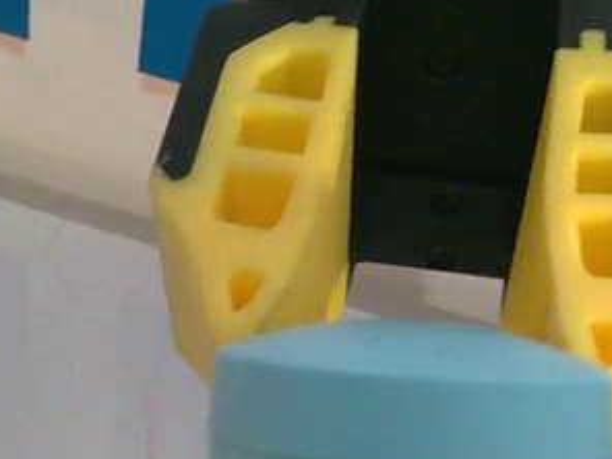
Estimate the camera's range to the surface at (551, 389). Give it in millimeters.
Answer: Somewhere near 66 mm.
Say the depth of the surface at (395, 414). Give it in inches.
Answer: Roughly 2.5 in from the viewpoint.
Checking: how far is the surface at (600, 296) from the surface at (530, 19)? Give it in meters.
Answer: Straight line: 0.063 m.
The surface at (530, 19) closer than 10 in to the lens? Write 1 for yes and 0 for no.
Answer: 1
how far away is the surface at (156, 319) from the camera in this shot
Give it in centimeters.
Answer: Close to 63.9 cm.
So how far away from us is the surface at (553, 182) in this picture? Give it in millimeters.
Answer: About 114 mm.
